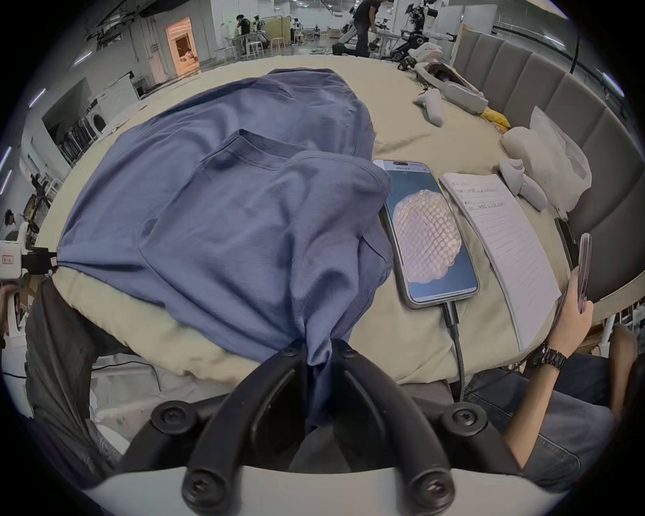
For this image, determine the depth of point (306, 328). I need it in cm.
9.8 centimeters
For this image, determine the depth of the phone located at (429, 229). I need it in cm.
14.6 centimeters
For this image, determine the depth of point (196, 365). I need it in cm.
9.6 centimeters
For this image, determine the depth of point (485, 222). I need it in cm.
16.0 centimeters
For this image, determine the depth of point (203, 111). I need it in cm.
22.6 centimeters
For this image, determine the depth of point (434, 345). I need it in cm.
11.6 centimeters
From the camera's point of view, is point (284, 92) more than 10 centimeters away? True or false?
true
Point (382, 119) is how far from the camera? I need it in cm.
23.1 centimeters
